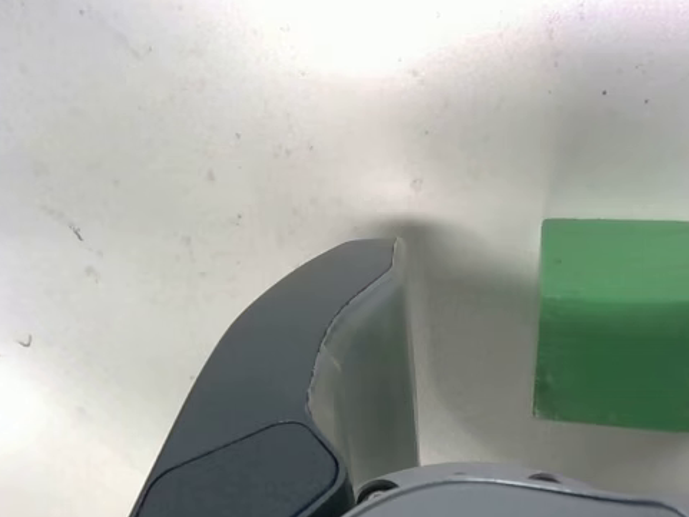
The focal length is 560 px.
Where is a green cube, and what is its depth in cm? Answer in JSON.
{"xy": [630, 324], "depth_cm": 12.5}
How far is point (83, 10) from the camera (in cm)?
15.2
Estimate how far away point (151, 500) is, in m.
0.07
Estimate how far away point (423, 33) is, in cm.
13.6
